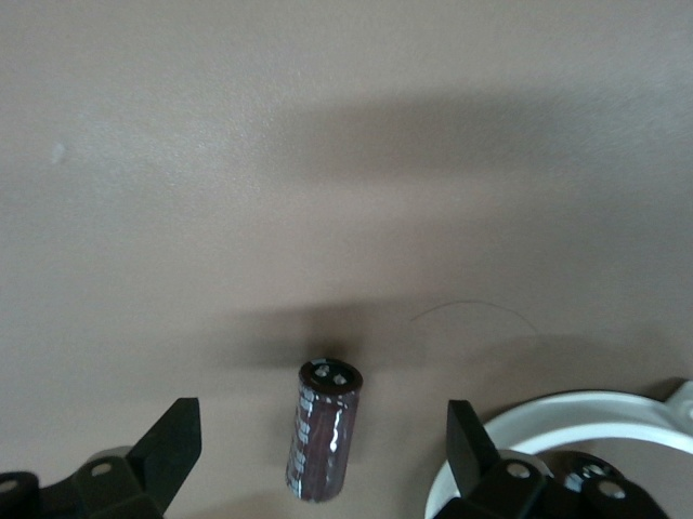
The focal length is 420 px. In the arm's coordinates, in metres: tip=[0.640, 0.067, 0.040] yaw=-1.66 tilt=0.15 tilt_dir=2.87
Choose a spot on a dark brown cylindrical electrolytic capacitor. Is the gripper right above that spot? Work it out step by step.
Dark brown cylindrical electrolytic capacitor: at (330, 383)
Spot straight below the gripper: (327, 398)
Offset right in the image ≈ 0.001 m
Offset up in the image ≈ 0.003 m
Image right, in the arm's axes = (cos(yaw), sin(yaw)) = (cos(-1.66), sin(-1.66)) = (-0.089, -0.996)
Image up, in the arm's axes = (-sin(yaw), cos(yaw)) = (0.996, -0.089)
Move = offset right × image right + offset up × image up = 0.001 × (-0.089, -0.996) + 0.003 × (0.996, -0.089) = (0.003, -0.001) m
Goal = tip + move = (0.640, 0.067) + (0.003, -0.001) = (0.643, 0.066) m
Distance to move = √(0.003² + (-0.001)²) = 0.003 m
Lined up (within 0.02 m)? 0.003 < 0.02, so yes
